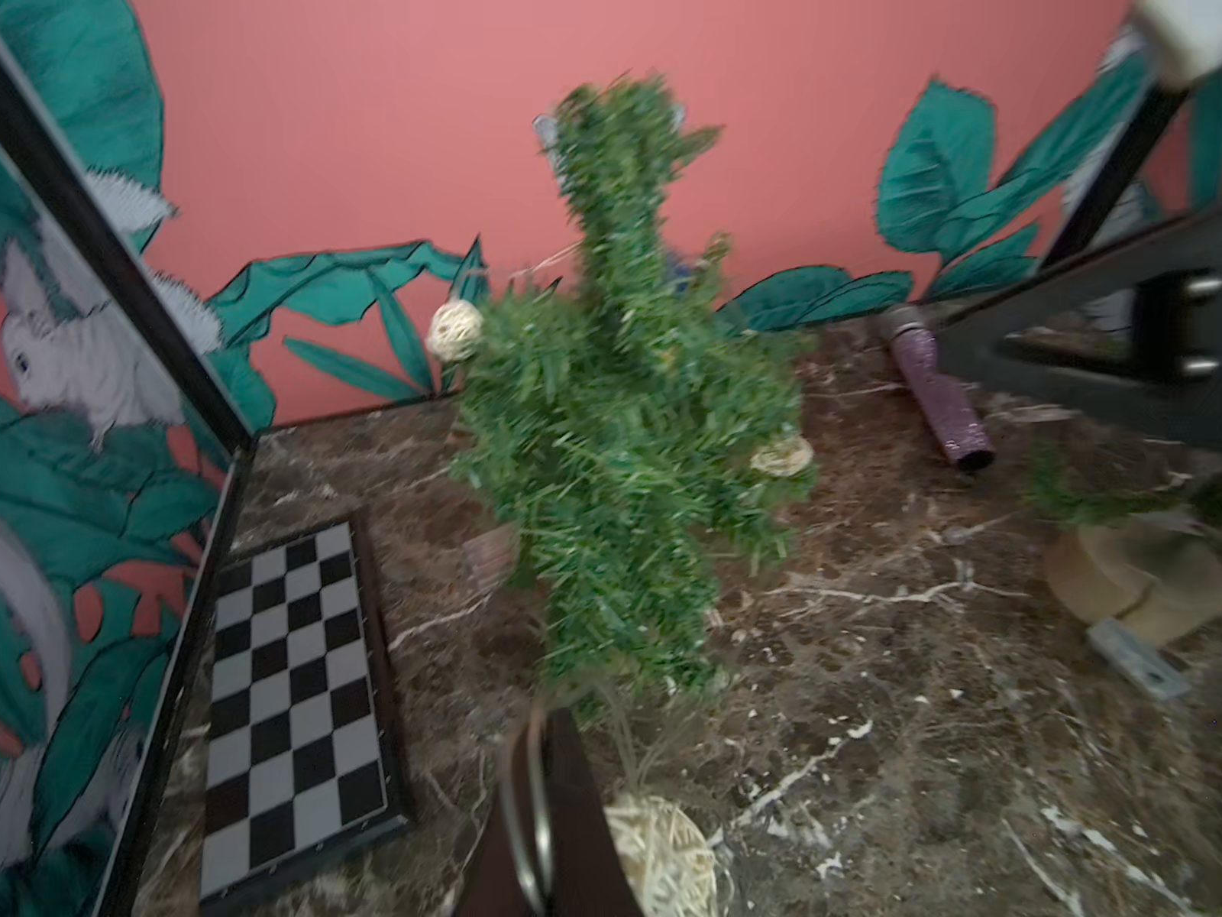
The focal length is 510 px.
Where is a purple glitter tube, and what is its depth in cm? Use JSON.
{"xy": [905, 332], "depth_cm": 64.3}
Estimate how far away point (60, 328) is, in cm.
47.0
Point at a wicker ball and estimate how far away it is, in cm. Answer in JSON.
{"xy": [452, 338], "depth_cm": 27.8}
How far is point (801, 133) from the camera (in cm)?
59.6
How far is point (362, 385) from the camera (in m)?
0.703
